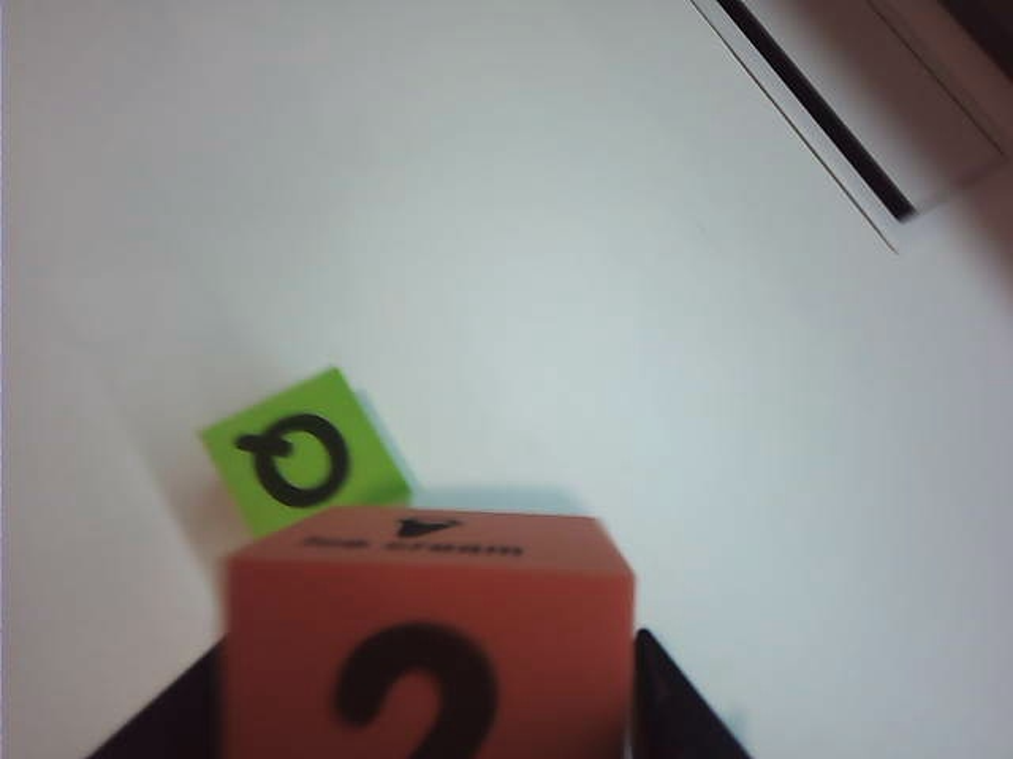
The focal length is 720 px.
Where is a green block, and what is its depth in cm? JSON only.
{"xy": [304, 451], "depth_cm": 23.5}
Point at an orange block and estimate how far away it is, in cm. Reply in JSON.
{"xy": [399, 633], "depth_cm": 8.7}
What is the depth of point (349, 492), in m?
0.234
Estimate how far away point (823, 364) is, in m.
0.338
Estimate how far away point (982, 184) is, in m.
0.393
